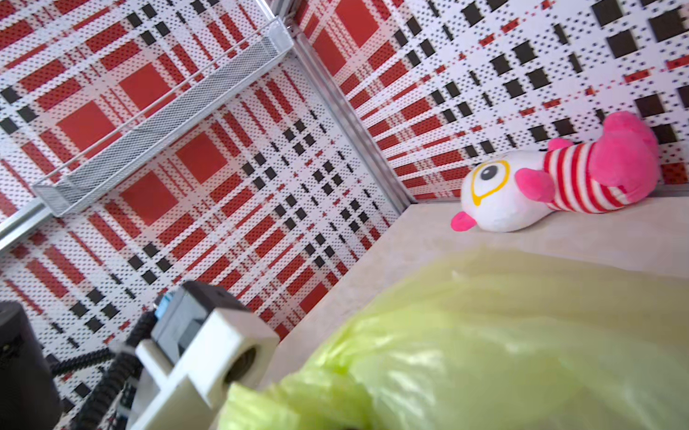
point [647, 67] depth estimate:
12.6 inches
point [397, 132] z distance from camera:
24.5 inches
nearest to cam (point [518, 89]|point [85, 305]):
point [518, 89]
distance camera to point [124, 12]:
20.4 inches
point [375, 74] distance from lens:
22.0 inches
